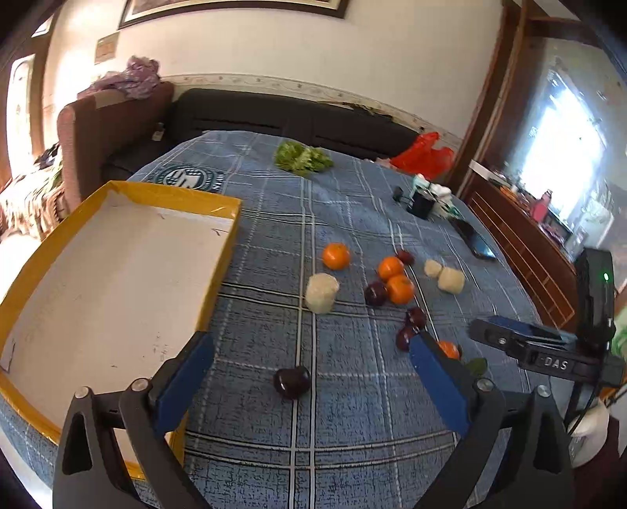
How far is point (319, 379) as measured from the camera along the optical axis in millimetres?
191

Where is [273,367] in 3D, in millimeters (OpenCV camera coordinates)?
(-33, 88, 189)

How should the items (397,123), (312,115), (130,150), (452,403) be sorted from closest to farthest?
1. (452,403)
2. (130,150)
3. (312,115)
4. (397,123)

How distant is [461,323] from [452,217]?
358 mm

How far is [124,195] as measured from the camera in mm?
267

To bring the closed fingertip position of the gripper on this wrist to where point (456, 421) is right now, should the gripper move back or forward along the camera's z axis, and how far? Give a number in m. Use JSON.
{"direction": "back", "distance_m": 0.074}

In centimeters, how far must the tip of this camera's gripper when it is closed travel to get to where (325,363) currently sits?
9.3

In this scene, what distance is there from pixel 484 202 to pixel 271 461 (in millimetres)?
1492

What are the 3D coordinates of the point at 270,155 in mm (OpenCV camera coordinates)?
(-105, -272, 559)

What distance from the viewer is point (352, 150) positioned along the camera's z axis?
56.23 inches

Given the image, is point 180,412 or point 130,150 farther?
point 130,150

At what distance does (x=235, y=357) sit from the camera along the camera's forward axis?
18.7 centimetres

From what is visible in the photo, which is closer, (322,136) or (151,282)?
(151,282)

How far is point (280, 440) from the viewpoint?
0.143 m

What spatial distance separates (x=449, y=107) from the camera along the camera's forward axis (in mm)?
1363

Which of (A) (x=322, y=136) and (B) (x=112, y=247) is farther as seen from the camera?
(A) (x=322, y=136)

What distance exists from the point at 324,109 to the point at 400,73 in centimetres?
67.5

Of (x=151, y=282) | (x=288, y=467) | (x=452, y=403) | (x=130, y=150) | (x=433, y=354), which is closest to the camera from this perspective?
(x=452, y=403)

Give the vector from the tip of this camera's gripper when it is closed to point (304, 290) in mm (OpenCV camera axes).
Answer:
(-9, -5, 135)

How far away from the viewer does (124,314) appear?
173 mm

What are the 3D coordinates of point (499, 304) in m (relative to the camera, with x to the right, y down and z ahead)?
(0.328, 0.071, 0.324)

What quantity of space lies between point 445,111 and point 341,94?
833 millimetres

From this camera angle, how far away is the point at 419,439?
155 mm

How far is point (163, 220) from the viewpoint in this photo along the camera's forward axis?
0.928ft

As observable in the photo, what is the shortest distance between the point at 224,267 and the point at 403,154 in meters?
1.274

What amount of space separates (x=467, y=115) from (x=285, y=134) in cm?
147.5

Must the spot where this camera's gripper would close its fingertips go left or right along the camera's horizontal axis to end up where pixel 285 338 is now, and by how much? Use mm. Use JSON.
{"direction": "left", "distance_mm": 24}
